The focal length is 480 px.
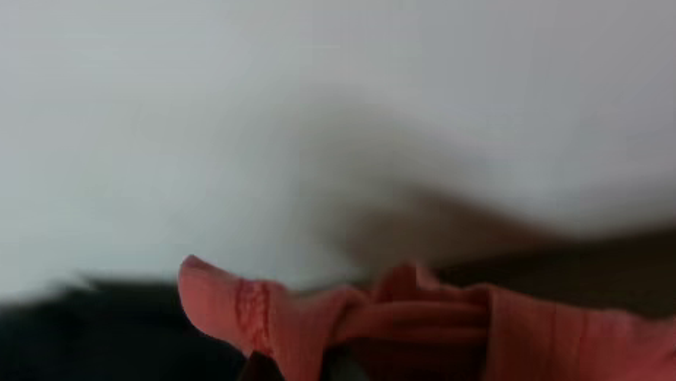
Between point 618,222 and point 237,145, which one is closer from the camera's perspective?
point 237,145

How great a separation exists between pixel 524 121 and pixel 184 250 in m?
0.288

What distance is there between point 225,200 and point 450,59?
0.192 m

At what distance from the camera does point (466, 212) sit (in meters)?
0.407

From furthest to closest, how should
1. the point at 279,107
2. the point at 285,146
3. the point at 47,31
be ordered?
the point at 285,146, the point at 279,107, the point at 47,31

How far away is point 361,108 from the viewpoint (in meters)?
0.312

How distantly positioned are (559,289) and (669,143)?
0.516 feet

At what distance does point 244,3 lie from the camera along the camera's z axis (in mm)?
251

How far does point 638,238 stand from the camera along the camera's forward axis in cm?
46.2

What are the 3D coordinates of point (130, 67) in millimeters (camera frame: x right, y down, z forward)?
(-123, -73, 270)

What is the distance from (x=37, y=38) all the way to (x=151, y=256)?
0.210 metres

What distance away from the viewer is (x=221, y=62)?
275 mm

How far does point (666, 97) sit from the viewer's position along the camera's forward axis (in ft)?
1.107

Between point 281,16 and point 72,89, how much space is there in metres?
0.136

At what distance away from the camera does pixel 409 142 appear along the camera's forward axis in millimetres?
339

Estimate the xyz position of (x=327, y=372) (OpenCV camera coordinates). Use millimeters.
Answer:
(-2, 29, 75)

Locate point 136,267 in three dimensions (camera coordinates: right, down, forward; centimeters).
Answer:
(-18.1, 6.9, 41.4)

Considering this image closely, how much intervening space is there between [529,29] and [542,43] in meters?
0.014

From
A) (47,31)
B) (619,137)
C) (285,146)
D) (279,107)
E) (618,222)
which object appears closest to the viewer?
(47,31)

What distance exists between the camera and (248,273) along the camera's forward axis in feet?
1.450

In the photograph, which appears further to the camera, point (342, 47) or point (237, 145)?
point (237, 145)

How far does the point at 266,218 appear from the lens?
0.384 m

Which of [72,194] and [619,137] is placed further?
[619,137]
